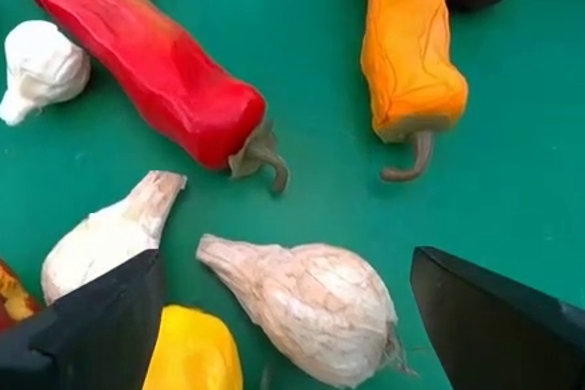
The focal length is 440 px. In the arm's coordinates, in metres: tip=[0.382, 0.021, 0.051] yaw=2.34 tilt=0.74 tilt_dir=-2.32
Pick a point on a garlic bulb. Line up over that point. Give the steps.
Garlic bulb: at (311, 297)
Where the gripper would land: (281, 291)
Offset right in the image ≈ 0.009 m
Offset up in the image ≈ -0.003 m
Image right, in the arm's axes = (cos(yaw), sin(yaw)) = (cos(2.34), sin(2.34)) = (-0.696, 0.718)
Image up, in the arm's axes = (-sin(yaw), cos(yaw)) = (-0.718, -0.696)
Move = offset right × image right + offset up × image up = 0.009 × (-0.696, 0.718) + (-0.003) × (-0.718, -0.696) = (-0.004, 0.009) m
Goal = tip + move = (0.382, 0.021) + (-0.004, 0.009) = (0.378, 0.030) m
Length of the move = √((-0.004)² + 0.009²) = 0.010 m
Lined up before moving (within 0.02 m)? 0.010 < 0.02, so yes
